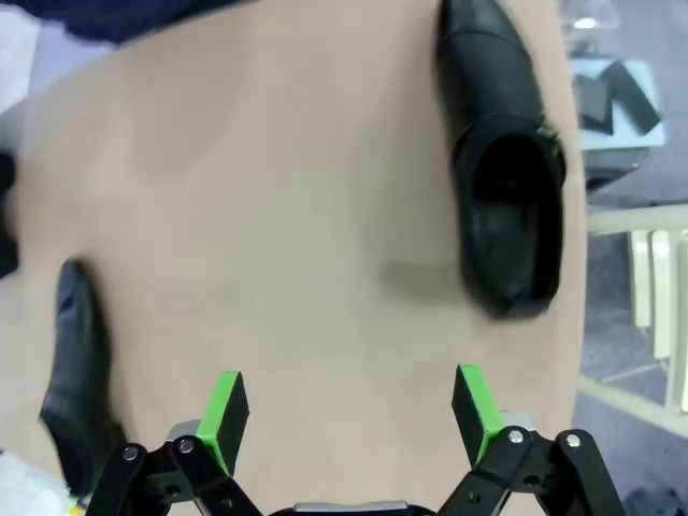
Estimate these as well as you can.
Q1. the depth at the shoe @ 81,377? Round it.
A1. About 34 cm.

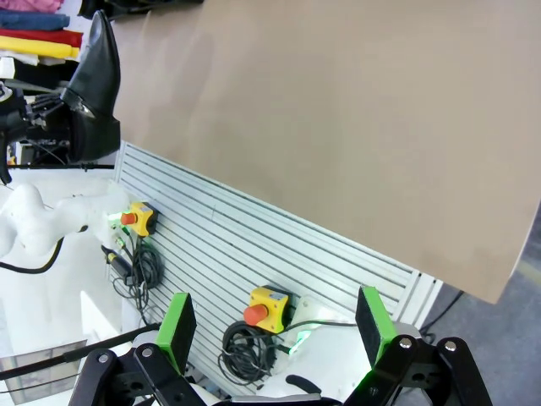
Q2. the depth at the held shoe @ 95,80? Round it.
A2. About 41 cm.

